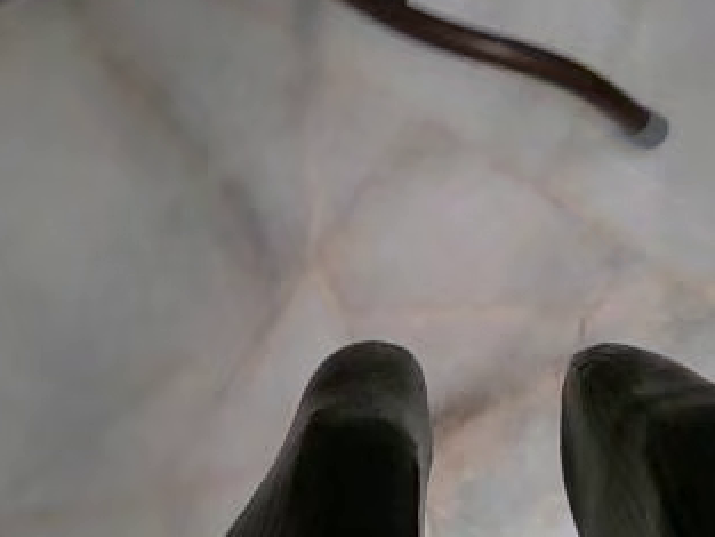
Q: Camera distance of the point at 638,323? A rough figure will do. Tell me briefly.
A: 667 millimeters.
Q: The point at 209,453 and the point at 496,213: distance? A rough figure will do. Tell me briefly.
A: ~272 millimeters
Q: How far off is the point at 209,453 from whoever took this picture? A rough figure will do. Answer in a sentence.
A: The camera is 647 millimeters from the point at 209,453.
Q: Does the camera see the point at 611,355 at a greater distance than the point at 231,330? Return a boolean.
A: false
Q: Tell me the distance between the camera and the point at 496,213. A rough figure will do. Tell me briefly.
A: Close to 685 millimeters.
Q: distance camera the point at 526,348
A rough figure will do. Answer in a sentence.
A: The camera is 663 millimeters from the point at 526,348.
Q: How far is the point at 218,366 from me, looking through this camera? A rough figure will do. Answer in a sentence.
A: Its depth is about 660 millimeters.
